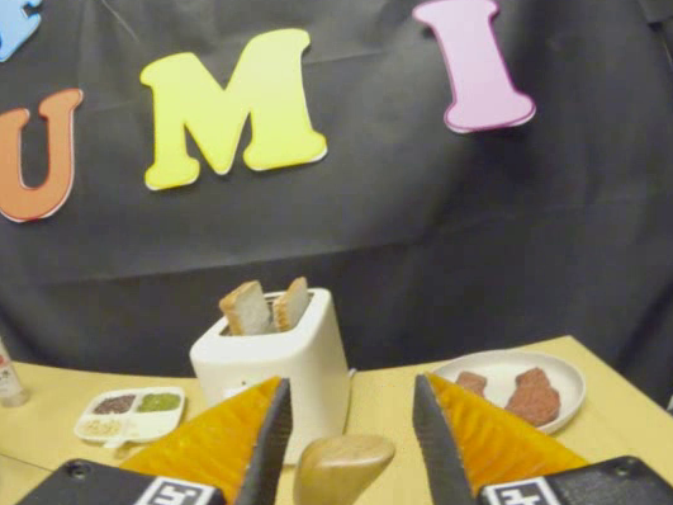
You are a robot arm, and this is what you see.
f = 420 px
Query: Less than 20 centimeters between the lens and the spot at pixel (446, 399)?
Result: yes
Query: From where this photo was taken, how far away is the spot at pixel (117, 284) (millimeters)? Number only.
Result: 741
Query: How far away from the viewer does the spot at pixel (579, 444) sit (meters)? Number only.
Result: 0.322
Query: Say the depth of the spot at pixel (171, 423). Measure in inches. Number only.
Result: 17.9
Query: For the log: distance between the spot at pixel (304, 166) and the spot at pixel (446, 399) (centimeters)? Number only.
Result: 60.8
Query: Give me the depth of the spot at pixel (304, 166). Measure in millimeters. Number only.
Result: 686
